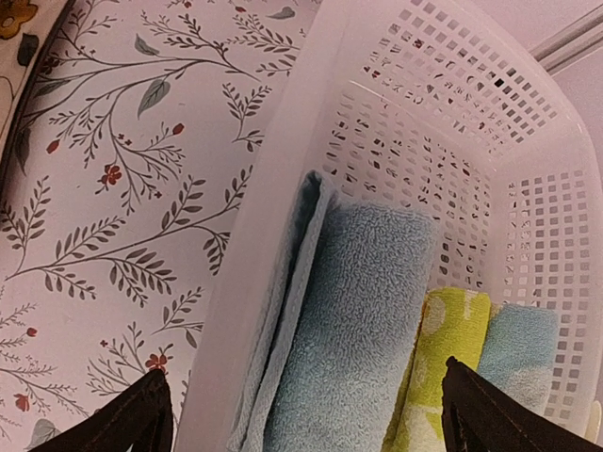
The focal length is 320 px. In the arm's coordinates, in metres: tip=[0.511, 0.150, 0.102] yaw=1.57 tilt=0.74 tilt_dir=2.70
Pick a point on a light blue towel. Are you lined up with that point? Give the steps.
Light blue towel: at (518, 355)
Spot straight below the gripper: (250, 346)
Gap right in the image ≈ 0.141 m
Gap up in the image ≈ -0.017 m
Image right, in the arm's axes = (cos(yaw), sin(yaw)) = (cos(1.57), sin(1.57)) = (0.001, 1.000)
Image up, in the arm's axes = (-sin(yaw), cos(yaw)) = (-1.000, 0.001)
Move = gap right · image right + gap up · image up = 0.141 · (0.001, 1.000) + (-0.017) · (-1.000, 0.001) = (0.017, 0.141) m
Goal = tip + move = (0.511, 0.150) + (0.017, 0.141) = (0.528, 0.291) m
Distance to move = √(0.017² + 0.141²) = 0.142 m
Lined up (within 0.02 m)? 0.142 ≥ 0.02, so no
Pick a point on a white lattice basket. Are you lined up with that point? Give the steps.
White lattice basket: at (415, 103)
Spot straight below the gripper: (250, 346)
Gap right in the image ≈ 0.138 m
Gap up in the image ≈ 0.184 m
Image right, in the arm's axes = (cos(yaw), sin(yaw)) = (cos(1.57), sin(1.57)) = (0.001, 1.000)
Image up, in the arm's axes = (-sin(yaw), cos(yaw)) = (-1.000, 0.001)
Move = gap right · image right + gap up · image up = 0.138 · (0.001, 1.000) + 0.184 · (-1.000, 0.001) = (-0.184, 0.138) m
Goal = tip + move = (0.511, 0.150) + (-0.184, 0.138) = (0.327, 0.288) m
Distance to move = √((-0.184)² + 0.138²) = 0.230 m
Lined up (within 0.02 m)? 0.230 ≥ 0.02, so no
